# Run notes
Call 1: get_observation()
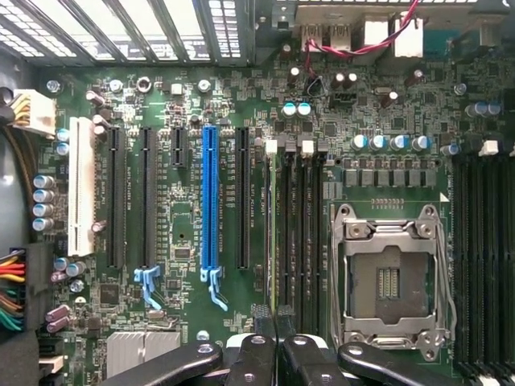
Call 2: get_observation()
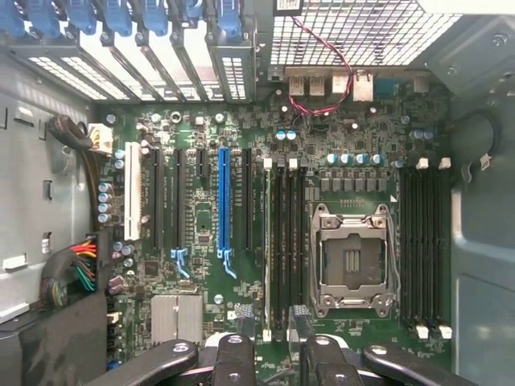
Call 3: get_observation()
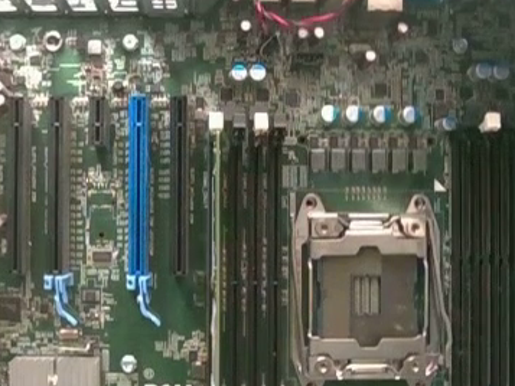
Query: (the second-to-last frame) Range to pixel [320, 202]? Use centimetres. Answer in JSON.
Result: {"answer_cm": 29.2}
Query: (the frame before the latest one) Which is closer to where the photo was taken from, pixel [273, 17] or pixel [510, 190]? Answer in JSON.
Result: {"answer": "pixel [273, 17]"}
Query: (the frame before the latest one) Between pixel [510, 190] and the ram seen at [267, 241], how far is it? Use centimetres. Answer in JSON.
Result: {"answer_cm": 18.9}
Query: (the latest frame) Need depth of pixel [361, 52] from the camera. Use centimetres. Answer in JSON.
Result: {"answer_cm": 30.4}
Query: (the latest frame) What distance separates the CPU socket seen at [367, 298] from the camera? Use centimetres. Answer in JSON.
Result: {"answer_cm": 29.8}
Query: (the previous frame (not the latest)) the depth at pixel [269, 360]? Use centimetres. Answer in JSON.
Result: {"answer_cm": 28.9}
